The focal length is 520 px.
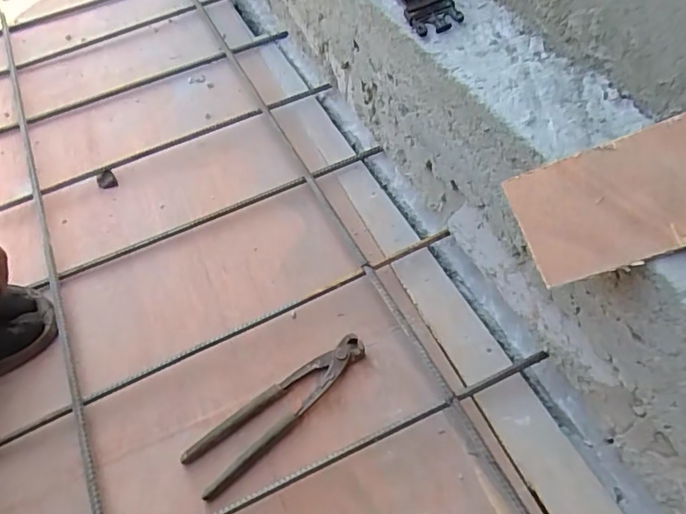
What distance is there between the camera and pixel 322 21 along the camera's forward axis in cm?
65.4

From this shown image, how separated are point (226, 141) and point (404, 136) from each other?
0.996 ft

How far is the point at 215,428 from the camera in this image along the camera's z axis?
0.564 m

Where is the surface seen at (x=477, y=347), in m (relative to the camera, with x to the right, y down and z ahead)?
(0.146, 0.097, 0.593)

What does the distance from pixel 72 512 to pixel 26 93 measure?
67.0 cm

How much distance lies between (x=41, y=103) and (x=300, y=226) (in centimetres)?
51.6

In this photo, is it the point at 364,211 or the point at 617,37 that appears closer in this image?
the point at 617,37

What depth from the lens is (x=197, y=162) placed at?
2.513ft

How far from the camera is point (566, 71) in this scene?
42.8cm

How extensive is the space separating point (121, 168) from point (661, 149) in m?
0.658

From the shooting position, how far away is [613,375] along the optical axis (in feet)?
1.486

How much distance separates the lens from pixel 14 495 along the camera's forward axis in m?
0.538

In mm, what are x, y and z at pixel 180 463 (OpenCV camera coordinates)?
(-169, 210, 547)

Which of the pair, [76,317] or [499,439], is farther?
[76,317]

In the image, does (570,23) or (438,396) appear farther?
(438,396)

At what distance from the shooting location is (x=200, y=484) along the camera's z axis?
0.535 meters

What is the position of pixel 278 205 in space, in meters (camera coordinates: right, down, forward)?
(-0.092, -0.074, 0.715)

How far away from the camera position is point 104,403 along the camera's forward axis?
0.584 metres

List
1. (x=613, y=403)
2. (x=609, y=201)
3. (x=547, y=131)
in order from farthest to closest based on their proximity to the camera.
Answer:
(x=613, y=403) → (x=547, y=131) → (x=609, y=201)

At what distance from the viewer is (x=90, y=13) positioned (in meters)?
0.963

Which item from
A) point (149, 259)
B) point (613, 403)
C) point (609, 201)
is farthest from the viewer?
point (149, 259)

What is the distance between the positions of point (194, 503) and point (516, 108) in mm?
469

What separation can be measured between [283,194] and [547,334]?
37.7 centimetres
